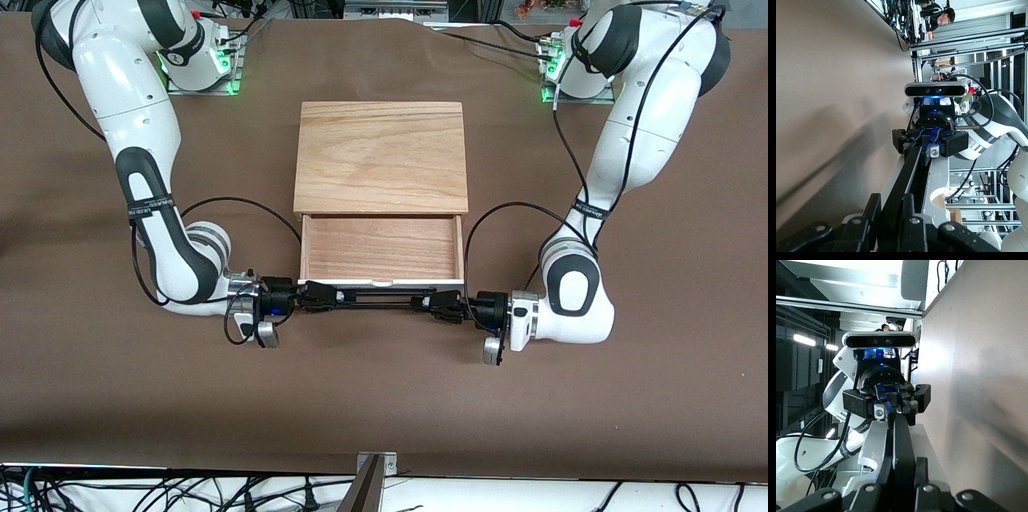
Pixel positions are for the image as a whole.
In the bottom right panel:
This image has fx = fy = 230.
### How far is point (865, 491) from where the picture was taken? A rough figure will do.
12 cm.

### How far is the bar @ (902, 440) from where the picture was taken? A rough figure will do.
17 cm.

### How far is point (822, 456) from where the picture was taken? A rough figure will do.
53 cm.

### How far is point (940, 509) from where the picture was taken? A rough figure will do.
10 cm.

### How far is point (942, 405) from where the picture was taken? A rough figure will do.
70 cm.

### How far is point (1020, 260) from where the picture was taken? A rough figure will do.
30 cm.

